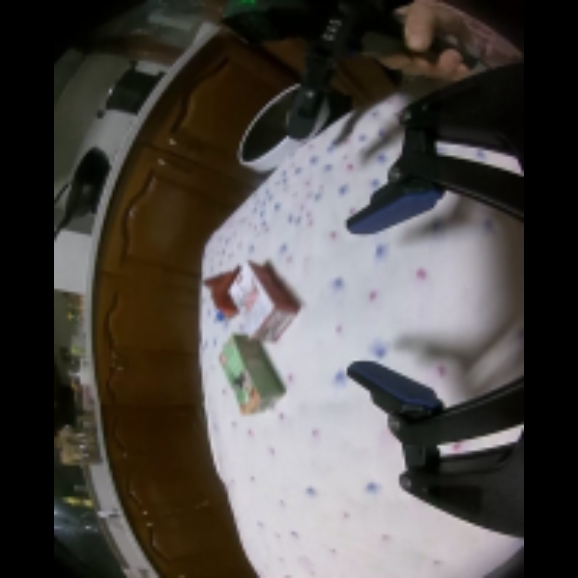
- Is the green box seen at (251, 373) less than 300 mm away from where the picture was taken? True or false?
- true
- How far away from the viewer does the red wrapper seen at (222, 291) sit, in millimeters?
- 277 mm
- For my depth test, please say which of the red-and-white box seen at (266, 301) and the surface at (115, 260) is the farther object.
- the surface at (115, 260)
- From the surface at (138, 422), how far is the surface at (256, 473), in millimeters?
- 1185 mm
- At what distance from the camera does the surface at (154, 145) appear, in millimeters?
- 461 mm
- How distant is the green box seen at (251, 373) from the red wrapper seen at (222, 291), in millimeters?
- 111 mm
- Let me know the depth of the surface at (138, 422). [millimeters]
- 915 mm
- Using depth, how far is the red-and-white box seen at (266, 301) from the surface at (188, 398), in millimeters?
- 1341 mm
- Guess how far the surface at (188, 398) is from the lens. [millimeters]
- 1218 mm
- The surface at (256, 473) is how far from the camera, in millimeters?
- 230 mm
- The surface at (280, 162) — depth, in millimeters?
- 298 mm
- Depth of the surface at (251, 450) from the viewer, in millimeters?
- 243 mm
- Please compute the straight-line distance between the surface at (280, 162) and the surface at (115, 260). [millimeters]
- 675 mm
